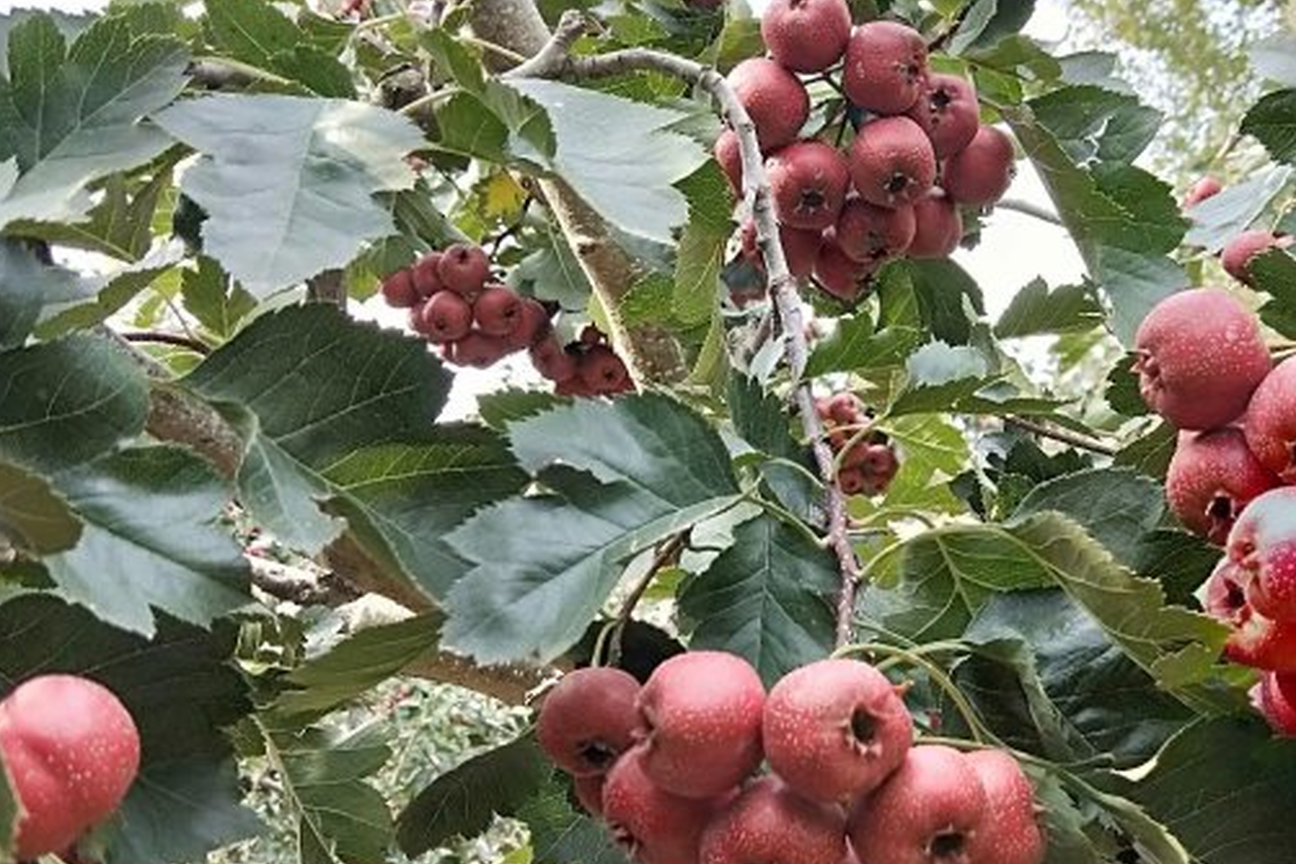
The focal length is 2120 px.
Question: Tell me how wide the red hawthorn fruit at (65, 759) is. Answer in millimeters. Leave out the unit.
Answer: 25

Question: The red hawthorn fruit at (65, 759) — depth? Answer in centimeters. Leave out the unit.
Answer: 29.5

